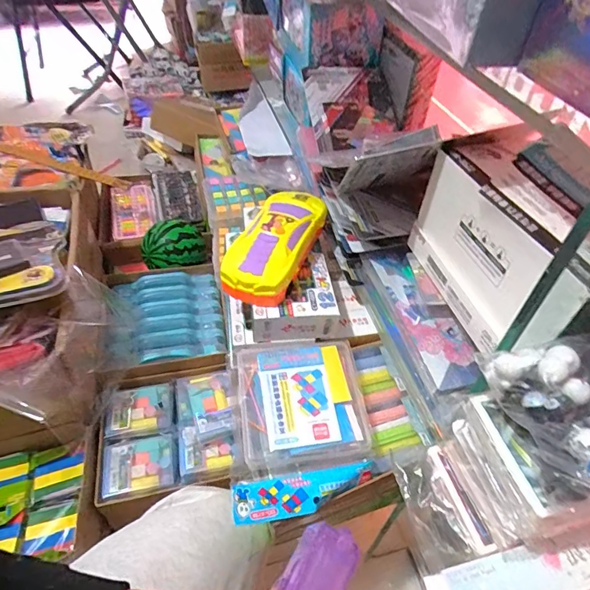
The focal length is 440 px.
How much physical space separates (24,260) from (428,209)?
0.600 meters

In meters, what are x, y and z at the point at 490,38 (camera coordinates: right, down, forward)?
(0.145, -0.190, 0.325)

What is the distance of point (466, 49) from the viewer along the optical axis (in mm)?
333

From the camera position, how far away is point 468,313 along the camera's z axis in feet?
1.516

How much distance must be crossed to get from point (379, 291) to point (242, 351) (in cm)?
19.2

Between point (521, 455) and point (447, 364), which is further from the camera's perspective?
point (447, 364)

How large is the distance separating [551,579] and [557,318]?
0.205 metres

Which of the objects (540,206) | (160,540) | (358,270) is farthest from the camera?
(358,270)

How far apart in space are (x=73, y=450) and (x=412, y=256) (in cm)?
64.3

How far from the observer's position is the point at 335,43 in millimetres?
836

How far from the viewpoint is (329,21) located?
2.651 ft

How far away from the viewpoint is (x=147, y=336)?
34.29 inches

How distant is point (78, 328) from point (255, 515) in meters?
0.401

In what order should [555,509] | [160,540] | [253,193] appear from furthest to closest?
[253,193]
[160,540]
[555,509]

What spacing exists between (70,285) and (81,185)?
551mm

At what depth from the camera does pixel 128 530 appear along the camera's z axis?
1.820 feet

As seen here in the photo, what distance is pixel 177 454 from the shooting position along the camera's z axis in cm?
73.3

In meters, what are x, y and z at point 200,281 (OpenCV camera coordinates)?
(-0.219, -0.030, 1.013)

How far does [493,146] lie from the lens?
1.619 feet

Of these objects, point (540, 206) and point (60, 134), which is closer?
point (540, 206)

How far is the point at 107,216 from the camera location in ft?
4.393

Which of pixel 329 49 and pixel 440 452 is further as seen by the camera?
pixel 329 49

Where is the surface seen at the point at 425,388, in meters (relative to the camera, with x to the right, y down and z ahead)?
(0.143, 0.103, 0.480)
